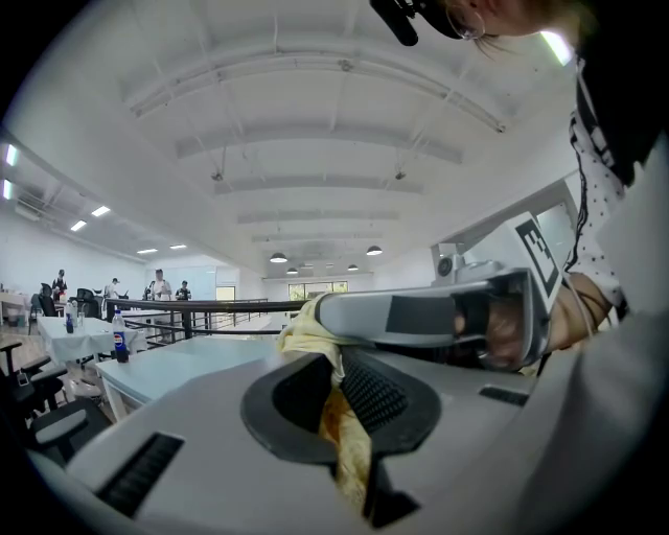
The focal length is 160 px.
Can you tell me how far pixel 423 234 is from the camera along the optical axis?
4.098 meters

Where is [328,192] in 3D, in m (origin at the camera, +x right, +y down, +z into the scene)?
(-0.070, -1.905, 3.860)

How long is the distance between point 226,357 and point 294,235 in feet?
17.063

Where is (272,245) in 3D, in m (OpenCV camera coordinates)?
(-2.336, -0.818, 5.939)

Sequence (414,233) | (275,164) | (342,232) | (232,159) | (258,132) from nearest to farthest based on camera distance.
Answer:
(258,132)
(232,159)
(275,164)
(414,233)
(342,232)

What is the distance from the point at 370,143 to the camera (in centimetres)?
224.4

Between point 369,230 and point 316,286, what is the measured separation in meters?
3.123

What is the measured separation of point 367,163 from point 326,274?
4.463 metres

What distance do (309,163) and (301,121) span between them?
1020 millimetres

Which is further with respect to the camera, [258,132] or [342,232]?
[342,232]

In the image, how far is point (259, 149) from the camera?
7.735 feet

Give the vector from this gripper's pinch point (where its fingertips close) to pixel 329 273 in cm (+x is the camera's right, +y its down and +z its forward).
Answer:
(-7.8, 26.5, 641.2)

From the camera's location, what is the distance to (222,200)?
135.54 inches

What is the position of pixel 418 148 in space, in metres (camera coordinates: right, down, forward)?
(1.607, -2.158, 2.268)

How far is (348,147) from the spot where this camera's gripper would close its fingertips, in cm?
335.9

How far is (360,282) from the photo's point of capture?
6705 millimetres

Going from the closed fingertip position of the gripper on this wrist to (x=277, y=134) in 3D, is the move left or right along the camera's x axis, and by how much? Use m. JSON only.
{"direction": "left", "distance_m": 0.864}

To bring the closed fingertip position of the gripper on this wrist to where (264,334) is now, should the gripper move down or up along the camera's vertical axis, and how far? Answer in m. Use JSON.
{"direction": "down", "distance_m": 0.502}

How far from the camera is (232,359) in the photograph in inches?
24.63

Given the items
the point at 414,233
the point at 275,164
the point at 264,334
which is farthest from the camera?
the point at 414,233

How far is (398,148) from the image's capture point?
236.2 cm

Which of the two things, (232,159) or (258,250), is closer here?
(232,159)

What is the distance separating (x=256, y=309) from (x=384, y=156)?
3456 mm

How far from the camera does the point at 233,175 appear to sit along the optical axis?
285.9 centimetres

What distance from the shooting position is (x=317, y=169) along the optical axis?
123.05 inches

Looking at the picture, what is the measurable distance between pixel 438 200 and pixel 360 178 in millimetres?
2063
